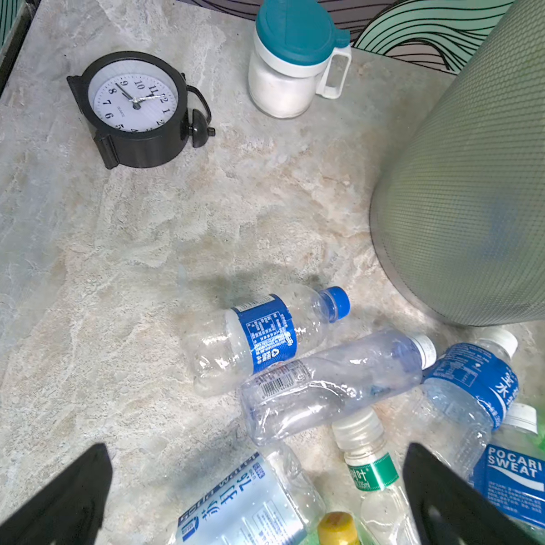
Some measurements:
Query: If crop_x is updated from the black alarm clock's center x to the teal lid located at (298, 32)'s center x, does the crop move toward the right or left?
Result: right
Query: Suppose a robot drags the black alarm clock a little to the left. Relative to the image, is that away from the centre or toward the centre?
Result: away from the centre
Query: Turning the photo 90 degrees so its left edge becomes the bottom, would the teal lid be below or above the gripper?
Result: above
